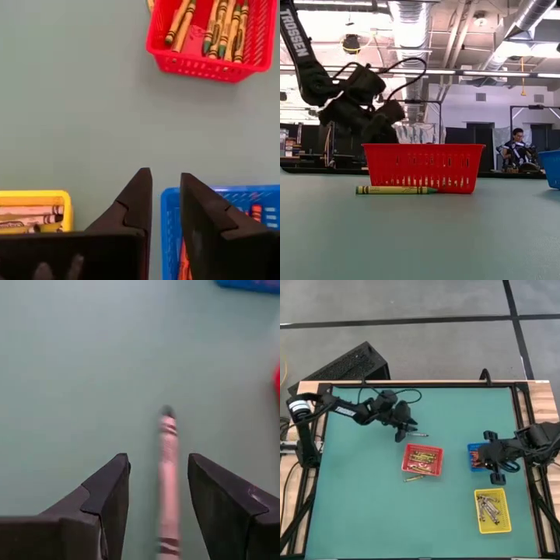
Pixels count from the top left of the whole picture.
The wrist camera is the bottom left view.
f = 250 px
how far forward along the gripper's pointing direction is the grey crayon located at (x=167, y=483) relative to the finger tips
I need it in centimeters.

3.6 cm

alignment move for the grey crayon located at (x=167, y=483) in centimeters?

0.9 cm to the right / 3.2 cm down

